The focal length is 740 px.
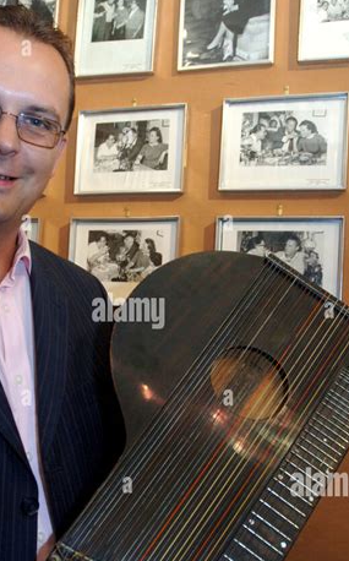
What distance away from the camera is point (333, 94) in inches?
84.7

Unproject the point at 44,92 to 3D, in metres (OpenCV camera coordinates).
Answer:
(-0.23, -0.34, 1.34)

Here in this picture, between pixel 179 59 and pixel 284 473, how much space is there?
1637 millimetres

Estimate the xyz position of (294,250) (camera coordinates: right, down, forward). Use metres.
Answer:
(0.34, -0.08, 2.12)

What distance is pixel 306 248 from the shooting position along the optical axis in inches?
83.2

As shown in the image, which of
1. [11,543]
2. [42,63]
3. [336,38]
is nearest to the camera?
[11,543]

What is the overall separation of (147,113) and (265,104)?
0.37 meters

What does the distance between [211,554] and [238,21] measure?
180cm

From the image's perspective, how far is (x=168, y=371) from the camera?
45.4 inches

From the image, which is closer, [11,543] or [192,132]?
[11,543]

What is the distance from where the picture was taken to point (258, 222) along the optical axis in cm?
217

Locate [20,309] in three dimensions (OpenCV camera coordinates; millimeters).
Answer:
(-297, 55, 1403)

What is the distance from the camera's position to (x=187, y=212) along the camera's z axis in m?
2.26

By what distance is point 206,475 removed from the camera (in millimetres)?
1006

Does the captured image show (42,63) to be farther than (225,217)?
No

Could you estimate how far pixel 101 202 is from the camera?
2.37m

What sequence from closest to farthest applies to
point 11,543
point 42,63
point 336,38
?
1. point 11,543
2. point 42,63
3. point 336,38

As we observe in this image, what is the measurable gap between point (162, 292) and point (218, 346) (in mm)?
140

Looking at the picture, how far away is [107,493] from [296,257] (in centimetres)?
127

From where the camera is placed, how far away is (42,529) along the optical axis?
4.02ft

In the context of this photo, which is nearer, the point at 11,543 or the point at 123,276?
the point at 11,543

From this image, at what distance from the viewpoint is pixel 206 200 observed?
2251 mm

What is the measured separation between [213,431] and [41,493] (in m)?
0.37
